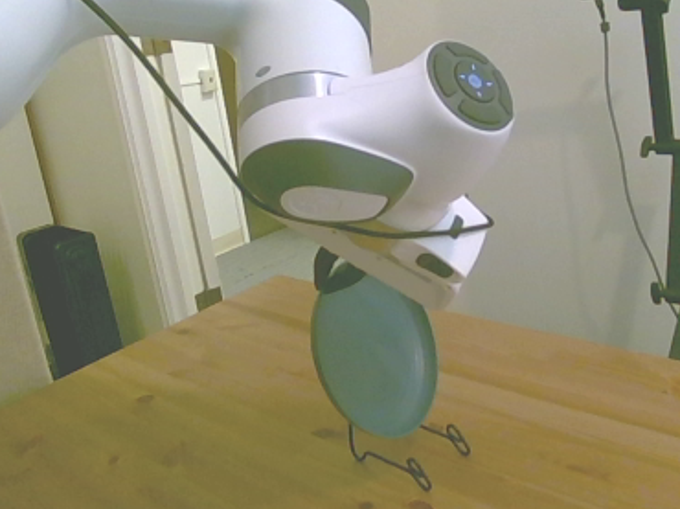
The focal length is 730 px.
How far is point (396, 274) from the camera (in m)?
0.64
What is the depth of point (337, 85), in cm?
45.4
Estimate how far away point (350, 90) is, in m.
0.45
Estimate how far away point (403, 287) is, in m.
0.65
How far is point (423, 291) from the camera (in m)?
0.64
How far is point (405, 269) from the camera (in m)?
0.62
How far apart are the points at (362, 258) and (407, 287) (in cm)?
4.8
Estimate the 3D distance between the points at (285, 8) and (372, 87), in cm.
8.8
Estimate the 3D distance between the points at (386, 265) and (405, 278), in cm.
2.0
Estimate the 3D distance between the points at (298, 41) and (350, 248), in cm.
22.3
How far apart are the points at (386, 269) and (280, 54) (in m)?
0.24
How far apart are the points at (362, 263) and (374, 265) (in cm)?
1.1
